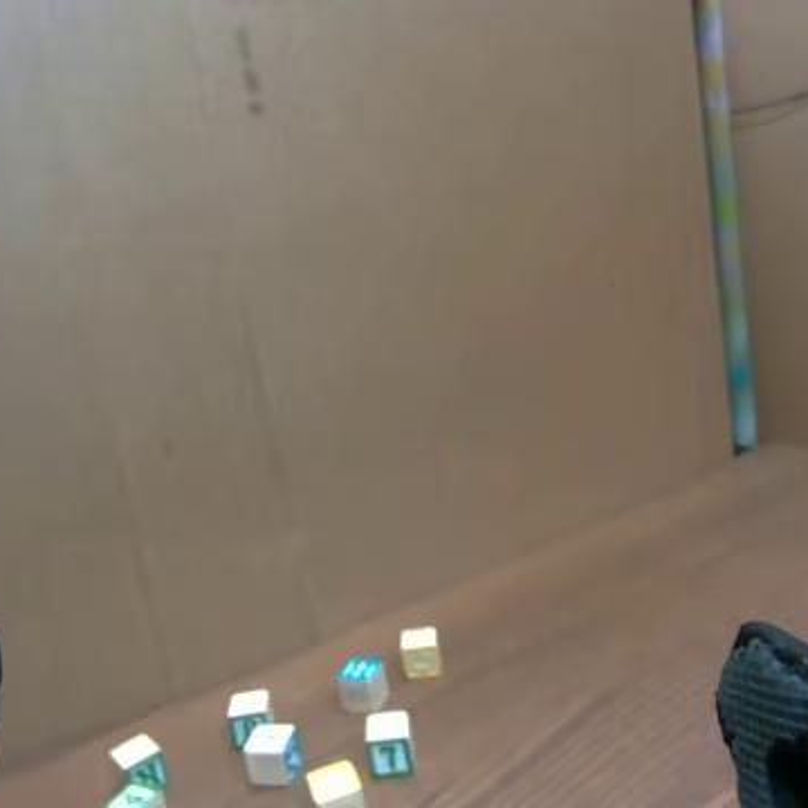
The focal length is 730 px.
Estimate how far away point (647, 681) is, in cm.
56.6
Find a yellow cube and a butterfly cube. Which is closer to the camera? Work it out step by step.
Yellow cube: pixel (420, 638), depth ≈ 63.9 cm
Butterfly cube: pixel (270, 750), depth ≈ 52.6 cm
Comparison: 52.6 < 63.9
Closer: butterfly cube
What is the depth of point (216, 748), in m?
0.589
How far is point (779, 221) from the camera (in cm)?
97.1
